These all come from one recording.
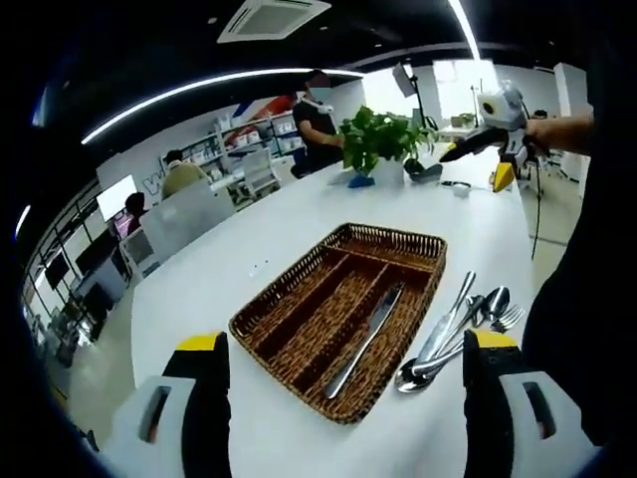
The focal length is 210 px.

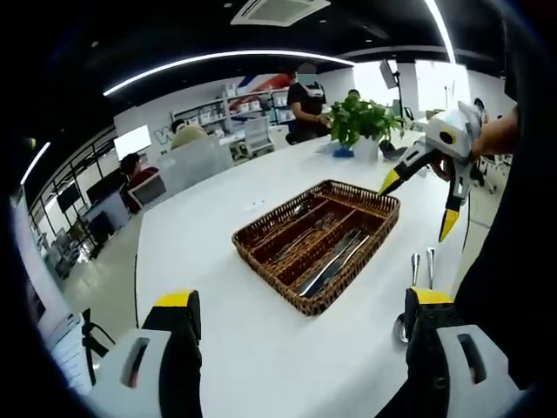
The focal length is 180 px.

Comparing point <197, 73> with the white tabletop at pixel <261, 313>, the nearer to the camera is the white tabletop at pixel <261, 313>.
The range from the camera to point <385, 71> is 1.4 m.
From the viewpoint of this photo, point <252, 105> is 4.4 m away.
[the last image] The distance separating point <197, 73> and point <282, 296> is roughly 5.1 m.
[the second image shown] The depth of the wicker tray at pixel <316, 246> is 0.4 m.
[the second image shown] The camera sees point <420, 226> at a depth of 0.4 m.
